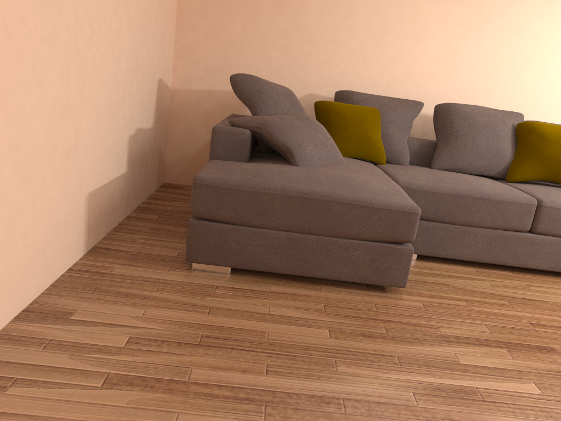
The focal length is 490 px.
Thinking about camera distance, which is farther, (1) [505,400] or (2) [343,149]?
(2) [343,149]

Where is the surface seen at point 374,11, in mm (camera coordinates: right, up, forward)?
(840, 1775, 4343)

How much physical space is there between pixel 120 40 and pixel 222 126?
31.4 inches

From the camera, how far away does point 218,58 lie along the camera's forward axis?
4439 millimetres

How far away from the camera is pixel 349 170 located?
320 cm

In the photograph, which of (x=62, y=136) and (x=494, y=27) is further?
(x=494, y=27)

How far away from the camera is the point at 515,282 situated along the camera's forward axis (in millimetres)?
3274

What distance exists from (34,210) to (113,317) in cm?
58

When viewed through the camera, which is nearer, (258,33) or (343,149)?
(343,149)

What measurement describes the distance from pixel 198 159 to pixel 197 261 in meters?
2.13

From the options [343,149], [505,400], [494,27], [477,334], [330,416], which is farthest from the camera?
[494,27]

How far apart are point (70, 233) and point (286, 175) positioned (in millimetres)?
1208

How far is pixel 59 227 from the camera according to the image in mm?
2383

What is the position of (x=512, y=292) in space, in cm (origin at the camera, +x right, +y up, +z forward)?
(147, -52, 308)

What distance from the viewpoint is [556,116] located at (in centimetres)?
459

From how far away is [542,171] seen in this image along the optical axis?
12.4 feet

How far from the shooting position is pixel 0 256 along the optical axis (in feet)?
6.13

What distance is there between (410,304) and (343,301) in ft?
1.29

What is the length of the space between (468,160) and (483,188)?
66 centimetres

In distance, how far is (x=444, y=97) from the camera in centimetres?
454

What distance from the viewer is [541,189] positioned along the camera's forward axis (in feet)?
11.9

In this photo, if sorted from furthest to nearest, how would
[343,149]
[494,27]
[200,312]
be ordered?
[494,27] → [343,149] → [200,312]

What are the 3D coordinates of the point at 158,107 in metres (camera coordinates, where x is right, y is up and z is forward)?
(-1.03, 0.87, 4.09)
